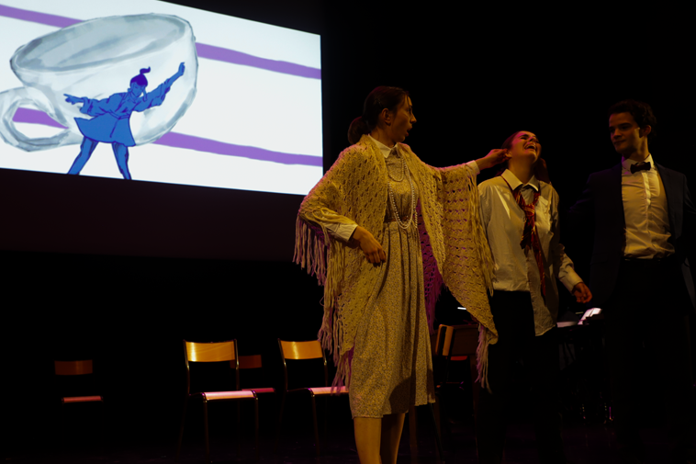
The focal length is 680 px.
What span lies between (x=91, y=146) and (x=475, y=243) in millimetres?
3498

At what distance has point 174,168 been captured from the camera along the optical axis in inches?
206

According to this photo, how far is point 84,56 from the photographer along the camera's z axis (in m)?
4.97

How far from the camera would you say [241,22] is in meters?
5.74

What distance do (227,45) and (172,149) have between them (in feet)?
3.44

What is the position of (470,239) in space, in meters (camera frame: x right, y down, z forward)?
(0.44, 0.03, 2.43)

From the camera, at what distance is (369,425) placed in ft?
6.73

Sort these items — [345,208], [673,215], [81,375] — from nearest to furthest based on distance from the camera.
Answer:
[345,208], [673,215], [81,375]

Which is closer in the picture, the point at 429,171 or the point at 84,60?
the point at 429,171

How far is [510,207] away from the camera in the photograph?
8.70 ft

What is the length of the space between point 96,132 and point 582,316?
4.37 m

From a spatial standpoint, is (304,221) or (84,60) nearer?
(304,221)

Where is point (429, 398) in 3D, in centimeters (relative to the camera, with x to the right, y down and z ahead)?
(27, 54, 221)

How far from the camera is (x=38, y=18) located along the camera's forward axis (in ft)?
16.0

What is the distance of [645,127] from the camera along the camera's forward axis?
2.79 meters

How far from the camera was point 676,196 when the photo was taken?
106 inches

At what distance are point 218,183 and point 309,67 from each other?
140cm

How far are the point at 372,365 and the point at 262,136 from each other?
3752mm

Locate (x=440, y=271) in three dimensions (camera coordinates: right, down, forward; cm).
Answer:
(32, 14, 238)

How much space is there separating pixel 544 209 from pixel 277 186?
3204 millimetres

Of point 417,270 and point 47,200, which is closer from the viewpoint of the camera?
point 417,270

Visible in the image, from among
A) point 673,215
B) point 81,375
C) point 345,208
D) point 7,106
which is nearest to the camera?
point 345,208

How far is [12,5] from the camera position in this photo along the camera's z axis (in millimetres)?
4782
